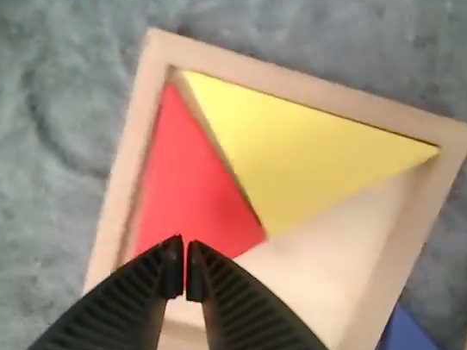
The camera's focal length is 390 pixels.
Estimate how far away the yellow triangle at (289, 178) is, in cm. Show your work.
True span ≈ 4.8 cm
Endpoints: (272, 233), (311, 109)
Span in pixels = √((311 − 272)² + (233 − 109)²) = 130 px
Depth = focal length × true span / span in pixels = 390 × 4.8 / 130 = 14.4 cm
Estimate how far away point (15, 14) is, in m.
0.141
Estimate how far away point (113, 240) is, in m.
0.152
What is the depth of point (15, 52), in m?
0.145
